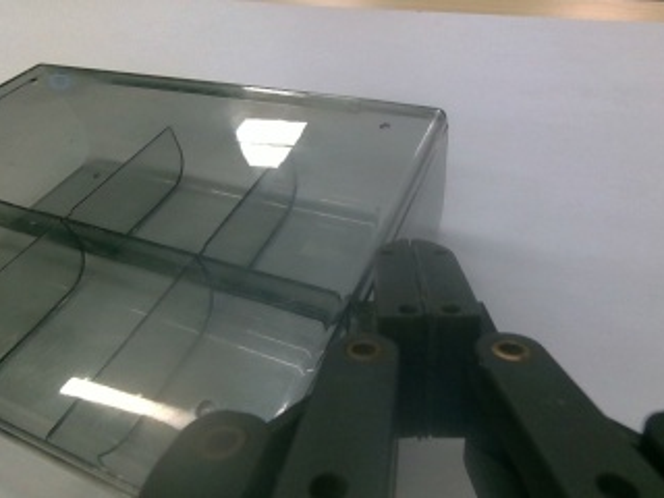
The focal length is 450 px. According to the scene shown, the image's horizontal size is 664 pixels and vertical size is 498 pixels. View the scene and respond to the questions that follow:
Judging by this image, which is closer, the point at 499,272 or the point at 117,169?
the point at 499,272

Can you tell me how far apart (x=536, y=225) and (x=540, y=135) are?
2.38 inches

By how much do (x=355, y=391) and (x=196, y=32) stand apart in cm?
34.6

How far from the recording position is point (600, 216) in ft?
0.543

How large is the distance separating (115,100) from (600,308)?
0.656ft

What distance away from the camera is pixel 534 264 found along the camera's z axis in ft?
0.507

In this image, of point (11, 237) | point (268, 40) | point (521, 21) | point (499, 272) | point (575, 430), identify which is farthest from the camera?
point (268, 40)

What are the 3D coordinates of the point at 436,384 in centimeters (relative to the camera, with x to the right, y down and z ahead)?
(1.8, 2.3, 7.5)

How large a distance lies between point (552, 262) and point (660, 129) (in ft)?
0.337

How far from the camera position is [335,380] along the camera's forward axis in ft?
0.201

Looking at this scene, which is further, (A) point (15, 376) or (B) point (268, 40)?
(B) point (268, 40)

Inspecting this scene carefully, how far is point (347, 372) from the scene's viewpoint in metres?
0.063

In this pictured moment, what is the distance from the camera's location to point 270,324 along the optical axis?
13.3 cm

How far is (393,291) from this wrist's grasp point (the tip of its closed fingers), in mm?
32

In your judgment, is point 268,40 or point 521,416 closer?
point 521,416

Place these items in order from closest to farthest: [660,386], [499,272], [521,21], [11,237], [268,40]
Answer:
[660,386]
[499,272]
[11,237]
[521,21]
[268,40]

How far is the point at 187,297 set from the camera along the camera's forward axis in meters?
0.148

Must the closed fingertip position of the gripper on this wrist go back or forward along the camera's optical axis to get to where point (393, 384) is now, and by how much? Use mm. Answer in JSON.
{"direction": "back", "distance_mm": 52}

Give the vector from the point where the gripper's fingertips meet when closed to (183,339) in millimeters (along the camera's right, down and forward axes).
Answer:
(-61, 20, 23)

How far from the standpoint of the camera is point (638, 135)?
7.64 inches

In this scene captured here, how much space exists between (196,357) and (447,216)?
0.105m

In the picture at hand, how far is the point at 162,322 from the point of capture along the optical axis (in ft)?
0.464

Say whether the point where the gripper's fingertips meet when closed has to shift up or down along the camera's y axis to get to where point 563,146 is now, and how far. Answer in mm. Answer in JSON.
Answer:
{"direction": "up", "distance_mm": 53}

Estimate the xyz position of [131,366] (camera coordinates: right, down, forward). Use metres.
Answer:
(-0.055, 0.032, 0.129)

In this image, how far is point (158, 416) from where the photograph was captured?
114mm

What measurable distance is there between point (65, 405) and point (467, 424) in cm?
10.6

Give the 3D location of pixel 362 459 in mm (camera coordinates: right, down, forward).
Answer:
(3, 22, 47)
